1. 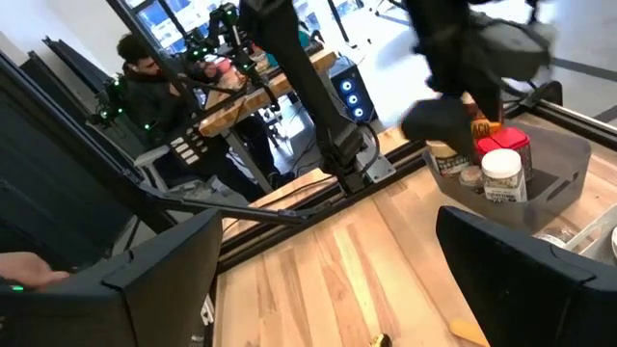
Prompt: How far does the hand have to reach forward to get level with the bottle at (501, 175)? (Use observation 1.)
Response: around 286 millimeters

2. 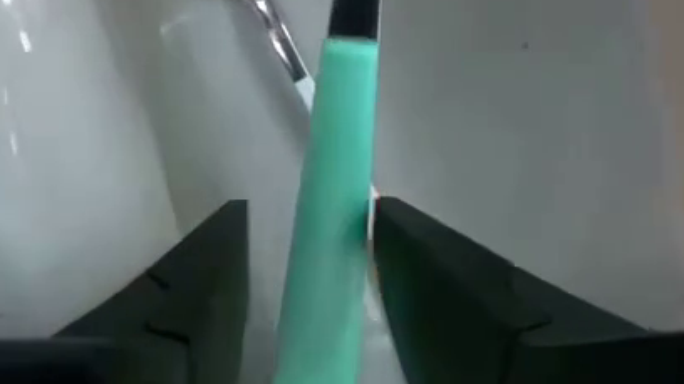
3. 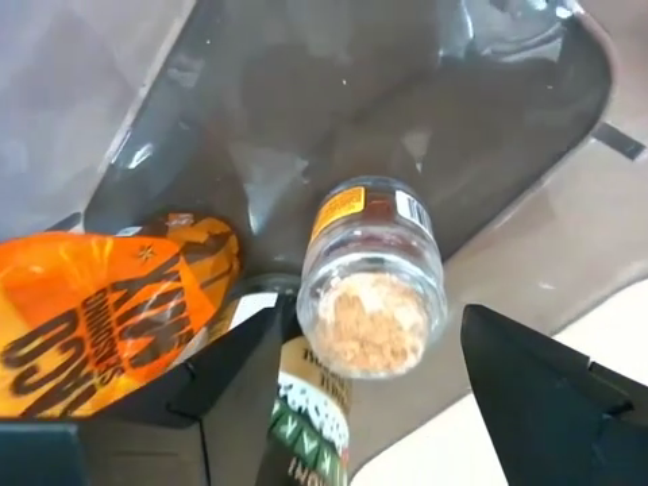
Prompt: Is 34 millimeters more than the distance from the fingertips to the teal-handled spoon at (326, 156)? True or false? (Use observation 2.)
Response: true

